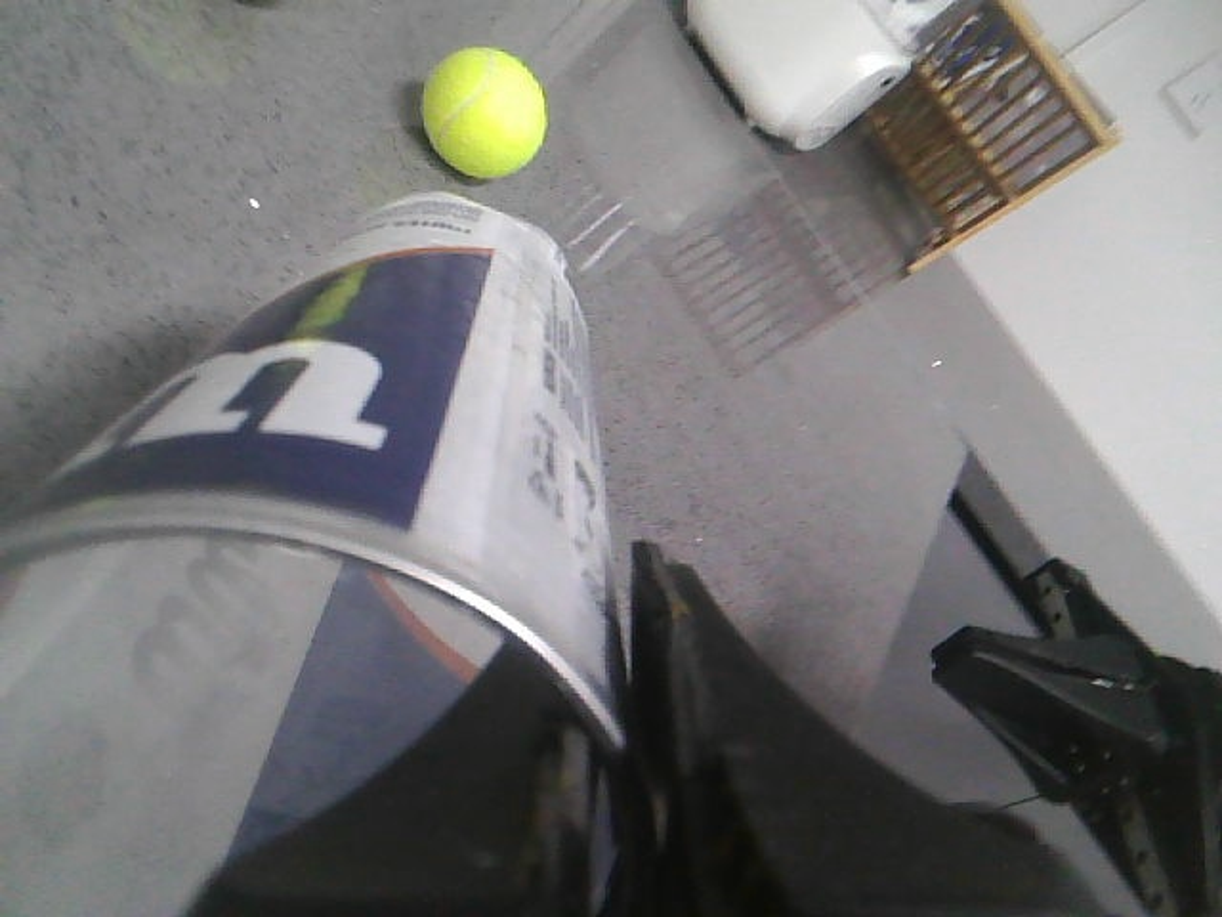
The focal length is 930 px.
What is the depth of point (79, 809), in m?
0.121
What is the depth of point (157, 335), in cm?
32.3
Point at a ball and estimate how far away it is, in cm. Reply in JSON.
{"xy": [482, 106], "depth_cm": 48.0}
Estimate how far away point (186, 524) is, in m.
0.084
